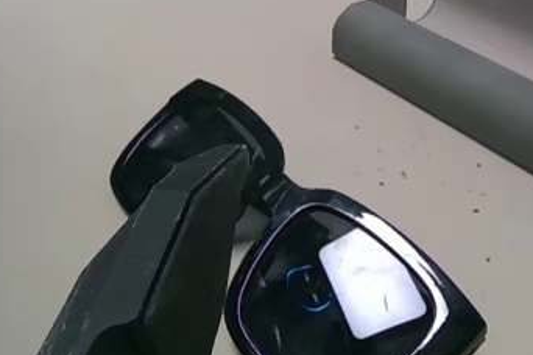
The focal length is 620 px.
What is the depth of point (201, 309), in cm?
9.9
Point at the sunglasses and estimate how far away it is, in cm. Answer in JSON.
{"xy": [307, 257], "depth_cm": 17.0}
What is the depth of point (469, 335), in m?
0.156
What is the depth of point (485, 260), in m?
0.200
